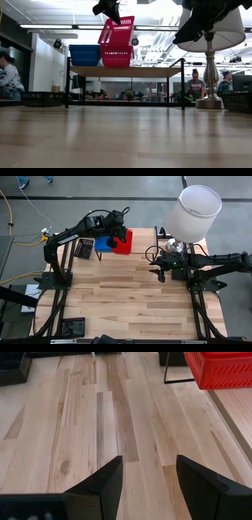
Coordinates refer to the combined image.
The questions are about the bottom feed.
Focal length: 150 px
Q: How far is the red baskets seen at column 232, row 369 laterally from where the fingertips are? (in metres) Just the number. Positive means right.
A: 0.113
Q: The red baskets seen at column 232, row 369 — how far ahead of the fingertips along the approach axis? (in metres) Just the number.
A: 0.117
